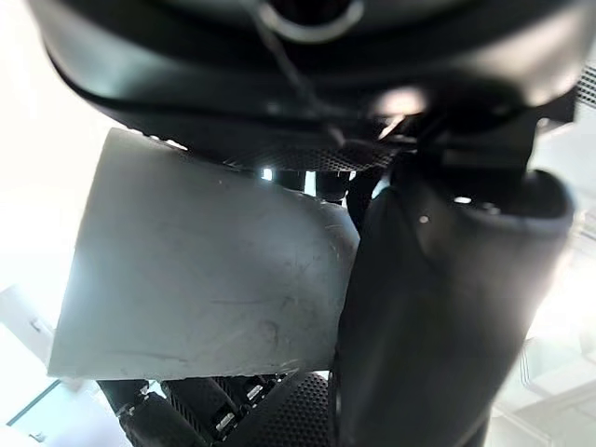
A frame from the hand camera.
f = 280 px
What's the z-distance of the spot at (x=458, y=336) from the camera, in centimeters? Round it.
5
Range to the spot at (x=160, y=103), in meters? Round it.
0.05
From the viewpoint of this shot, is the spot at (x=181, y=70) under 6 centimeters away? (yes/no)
Yes
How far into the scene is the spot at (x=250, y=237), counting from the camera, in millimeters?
76
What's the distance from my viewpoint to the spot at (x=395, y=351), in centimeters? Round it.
6
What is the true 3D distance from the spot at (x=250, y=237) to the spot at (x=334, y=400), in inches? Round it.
2
